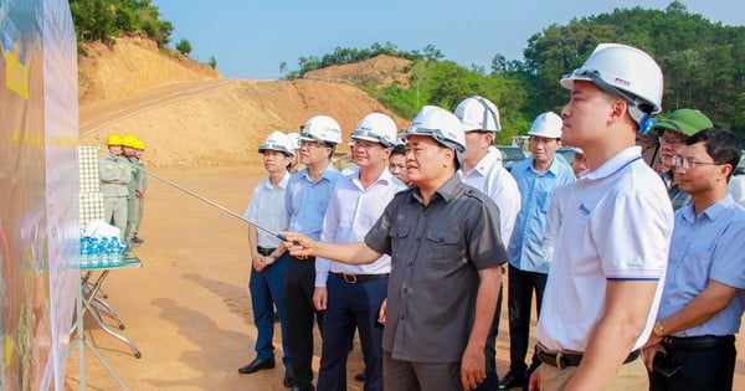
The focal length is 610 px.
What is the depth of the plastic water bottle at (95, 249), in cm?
512.9
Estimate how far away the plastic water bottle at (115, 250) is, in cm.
519.9
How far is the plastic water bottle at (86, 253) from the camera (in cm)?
509.4
